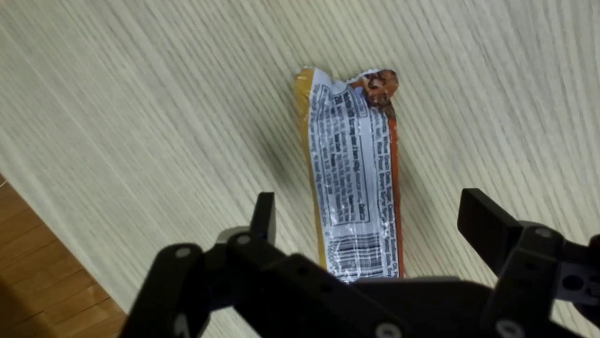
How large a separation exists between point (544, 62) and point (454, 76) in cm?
4.4

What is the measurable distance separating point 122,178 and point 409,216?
0.163 metres

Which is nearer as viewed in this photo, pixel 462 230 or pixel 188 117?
pixel 462 230

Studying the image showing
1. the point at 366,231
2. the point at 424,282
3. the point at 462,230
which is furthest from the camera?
the point at 366,231

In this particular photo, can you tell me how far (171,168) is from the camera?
189 mm

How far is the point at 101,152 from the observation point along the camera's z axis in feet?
0.613

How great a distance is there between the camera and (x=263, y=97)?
6.97 inches

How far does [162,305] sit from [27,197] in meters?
0.163

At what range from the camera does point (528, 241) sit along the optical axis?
10.9 cm

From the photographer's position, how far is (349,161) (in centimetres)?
17.2

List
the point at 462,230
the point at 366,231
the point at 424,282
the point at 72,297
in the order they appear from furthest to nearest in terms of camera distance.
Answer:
the point at 72,297
the point at 366,231
the point at 462,230
the point at 424,282

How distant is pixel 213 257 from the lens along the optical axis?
0.376 feet

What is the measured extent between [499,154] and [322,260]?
0.365 feet

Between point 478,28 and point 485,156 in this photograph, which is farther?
point 485,156

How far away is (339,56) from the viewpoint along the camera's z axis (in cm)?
17.1

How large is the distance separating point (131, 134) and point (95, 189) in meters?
0.040

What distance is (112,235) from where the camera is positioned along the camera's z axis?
0.661 ft

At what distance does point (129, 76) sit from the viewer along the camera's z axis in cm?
17.5

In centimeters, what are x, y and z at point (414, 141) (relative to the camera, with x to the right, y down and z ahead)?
(6.0, -1.5, 18.3)

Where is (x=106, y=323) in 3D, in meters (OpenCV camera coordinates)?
(-0.588, 0.461, 1.033)

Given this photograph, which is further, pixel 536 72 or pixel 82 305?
pixel 82 305

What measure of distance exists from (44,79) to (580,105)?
0.901 ft

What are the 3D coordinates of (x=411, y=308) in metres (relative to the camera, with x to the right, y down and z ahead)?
(0.027, 0.035, 0.086)
